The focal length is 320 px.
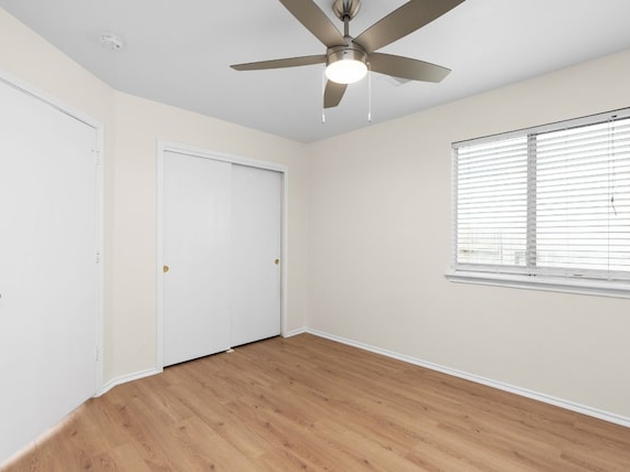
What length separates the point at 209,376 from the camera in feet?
9.80

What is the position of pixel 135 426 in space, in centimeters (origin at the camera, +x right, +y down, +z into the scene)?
(-124, 131, 218)

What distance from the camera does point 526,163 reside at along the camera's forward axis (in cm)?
279

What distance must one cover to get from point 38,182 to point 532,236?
3.66 meters

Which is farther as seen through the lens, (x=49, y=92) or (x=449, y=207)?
(x=449, y=207)

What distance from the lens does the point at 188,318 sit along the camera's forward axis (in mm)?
3328

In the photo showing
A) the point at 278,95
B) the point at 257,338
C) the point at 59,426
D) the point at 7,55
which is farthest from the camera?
the point at 257,338

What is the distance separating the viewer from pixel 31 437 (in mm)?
1948

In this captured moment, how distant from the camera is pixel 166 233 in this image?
3161mm

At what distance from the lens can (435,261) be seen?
3.22 metres

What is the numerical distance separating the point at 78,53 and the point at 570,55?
3423mm

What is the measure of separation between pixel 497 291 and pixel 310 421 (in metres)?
1.89

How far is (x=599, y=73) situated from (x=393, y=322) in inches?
106

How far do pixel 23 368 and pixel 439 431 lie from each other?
2.66 metres

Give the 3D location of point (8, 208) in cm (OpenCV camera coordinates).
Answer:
(-175, -15, 178)

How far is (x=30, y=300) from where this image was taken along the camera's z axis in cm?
194

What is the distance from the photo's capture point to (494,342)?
9.36 ft

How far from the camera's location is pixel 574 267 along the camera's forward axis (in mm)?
2559

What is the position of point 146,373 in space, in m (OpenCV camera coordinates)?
(-1.57, 1.27, 2.95)

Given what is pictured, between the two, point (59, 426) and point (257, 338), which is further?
point (257, 338)

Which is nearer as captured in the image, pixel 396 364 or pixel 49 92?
pixel 49 92

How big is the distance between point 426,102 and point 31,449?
3.94 m

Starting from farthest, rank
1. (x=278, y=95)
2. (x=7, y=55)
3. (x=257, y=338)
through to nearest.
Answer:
1. (x=257, y=338)
2. (x=278, y=95)
3. (x=7, y=55)
